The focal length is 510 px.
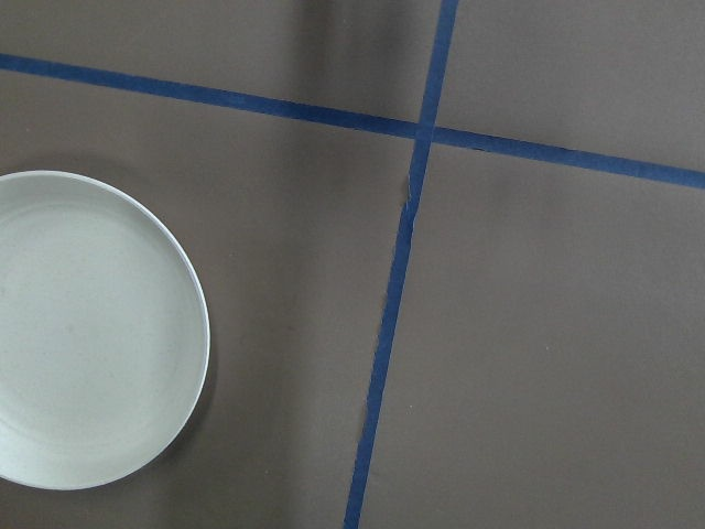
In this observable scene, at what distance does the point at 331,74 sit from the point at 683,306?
0.863 ft

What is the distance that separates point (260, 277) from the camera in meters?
0.330

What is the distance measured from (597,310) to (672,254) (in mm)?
57

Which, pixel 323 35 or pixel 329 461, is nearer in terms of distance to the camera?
pixel 323 35

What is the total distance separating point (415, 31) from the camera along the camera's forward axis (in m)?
0.308

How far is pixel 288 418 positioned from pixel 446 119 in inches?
8.55

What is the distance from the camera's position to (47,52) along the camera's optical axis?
321 millimetres

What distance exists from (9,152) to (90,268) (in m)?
0.094

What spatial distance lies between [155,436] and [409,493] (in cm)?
16.9

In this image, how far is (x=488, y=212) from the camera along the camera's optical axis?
31.7 cm

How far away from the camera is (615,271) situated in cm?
31.8

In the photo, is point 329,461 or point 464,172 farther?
point 329,461

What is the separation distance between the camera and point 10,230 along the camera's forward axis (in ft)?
1.058

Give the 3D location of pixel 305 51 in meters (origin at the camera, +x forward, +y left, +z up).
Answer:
(0.312, 0.030, 0.130)

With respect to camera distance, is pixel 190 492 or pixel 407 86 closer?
pixel 407 86

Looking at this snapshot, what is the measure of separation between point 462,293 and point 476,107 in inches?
4.54

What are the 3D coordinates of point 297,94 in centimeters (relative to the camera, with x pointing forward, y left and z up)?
(31.5, 3.5, 10.4)

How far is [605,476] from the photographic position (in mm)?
331

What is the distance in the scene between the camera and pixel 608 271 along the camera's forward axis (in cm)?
31.8

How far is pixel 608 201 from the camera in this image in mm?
313

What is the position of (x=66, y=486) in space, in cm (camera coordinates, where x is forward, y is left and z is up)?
(32.7, 18.5, -14.4)
